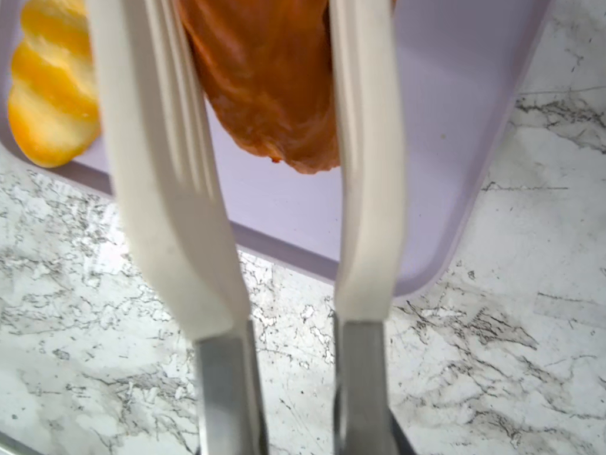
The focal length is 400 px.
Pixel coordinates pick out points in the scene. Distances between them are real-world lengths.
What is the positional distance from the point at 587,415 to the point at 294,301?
0.604ft

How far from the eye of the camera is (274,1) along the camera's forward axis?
0.07 metres

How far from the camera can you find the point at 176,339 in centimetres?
25.2

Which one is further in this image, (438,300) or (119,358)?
(119,358)

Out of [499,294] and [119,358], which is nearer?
[499,294]

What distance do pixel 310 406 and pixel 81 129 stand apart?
19.8 cm

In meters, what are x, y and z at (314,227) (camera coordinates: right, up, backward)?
(0.007, 0.001, -0.226)

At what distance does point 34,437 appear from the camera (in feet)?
0.91

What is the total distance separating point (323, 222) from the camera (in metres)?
0.23

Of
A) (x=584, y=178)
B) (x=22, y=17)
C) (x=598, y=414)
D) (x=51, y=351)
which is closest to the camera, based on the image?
(x=22, y=17)

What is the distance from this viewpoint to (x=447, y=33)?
0.20 metres

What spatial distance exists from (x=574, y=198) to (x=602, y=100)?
0.05 m

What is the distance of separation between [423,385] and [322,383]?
6.1 centimetres

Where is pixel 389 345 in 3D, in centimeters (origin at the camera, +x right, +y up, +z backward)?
(5.2, -6.5, -23.9)

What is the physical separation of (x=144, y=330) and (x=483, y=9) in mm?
258

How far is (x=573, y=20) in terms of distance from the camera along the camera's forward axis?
0.633ft

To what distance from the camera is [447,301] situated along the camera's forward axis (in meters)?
0.23

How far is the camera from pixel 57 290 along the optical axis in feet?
0.83

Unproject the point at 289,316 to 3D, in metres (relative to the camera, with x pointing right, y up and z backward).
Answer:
(-0.008, -0.049, -0.242)

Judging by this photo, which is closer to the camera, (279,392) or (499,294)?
(499,294)

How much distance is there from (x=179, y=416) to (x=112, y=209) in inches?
5.10

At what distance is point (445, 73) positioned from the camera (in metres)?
0.20

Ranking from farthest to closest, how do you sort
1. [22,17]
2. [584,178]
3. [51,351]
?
[51,351]
[584,178]
[22,17]
